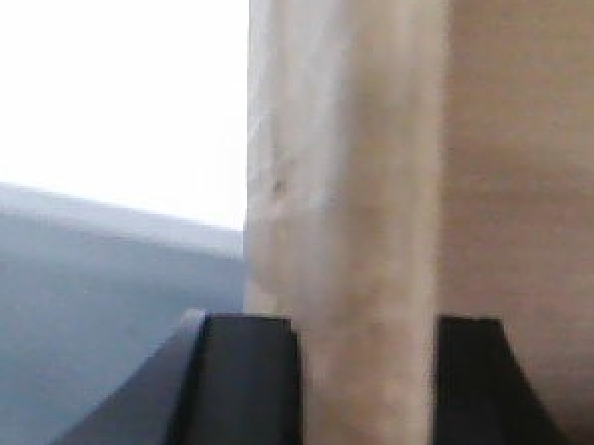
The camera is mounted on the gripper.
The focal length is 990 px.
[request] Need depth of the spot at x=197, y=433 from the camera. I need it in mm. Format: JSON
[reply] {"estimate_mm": 91}
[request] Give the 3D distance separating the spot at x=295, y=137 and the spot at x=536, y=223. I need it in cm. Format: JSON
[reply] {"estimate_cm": 21.6}
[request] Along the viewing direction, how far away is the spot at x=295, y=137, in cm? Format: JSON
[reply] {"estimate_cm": 10.8}
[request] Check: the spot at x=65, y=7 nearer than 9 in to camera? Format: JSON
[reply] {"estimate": false}
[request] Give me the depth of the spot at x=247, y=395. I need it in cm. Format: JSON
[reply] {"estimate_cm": 9.5}
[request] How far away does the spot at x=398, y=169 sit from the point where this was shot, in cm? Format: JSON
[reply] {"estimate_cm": 7.5}
